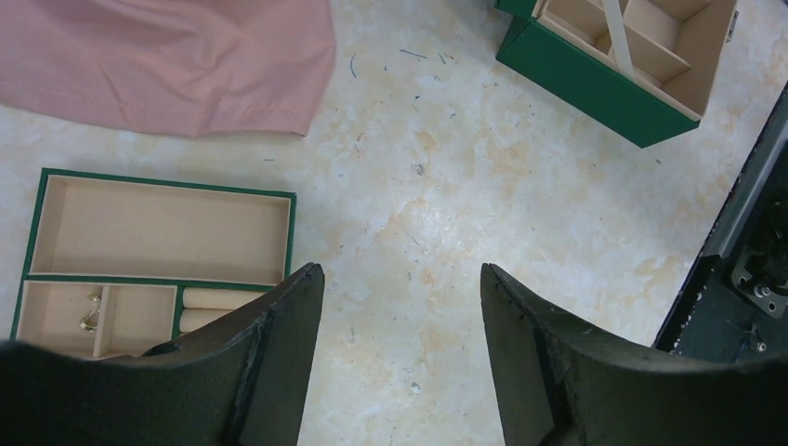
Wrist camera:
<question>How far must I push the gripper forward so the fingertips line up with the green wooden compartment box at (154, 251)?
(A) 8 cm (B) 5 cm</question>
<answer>A</answer>
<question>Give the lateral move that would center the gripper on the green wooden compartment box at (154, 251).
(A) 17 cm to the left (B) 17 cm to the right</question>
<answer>A</answer>
